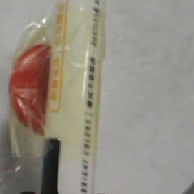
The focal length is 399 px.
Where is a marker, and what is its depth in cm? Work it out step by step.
Location: (78, 93)
Endpoints: (46, 123), (97, 127)
Size in pixels = √((97 - 46)² + (127 - 123)²) = 51 px
True size ≈ 1.4 cm
Depth = focal length · true size / size in pixels = 399 · 1.4 / 51 = 11.0 cm
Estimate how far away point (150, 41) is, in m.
0.210
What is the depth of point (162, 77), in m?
0.209
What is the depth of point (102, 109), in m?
0.185
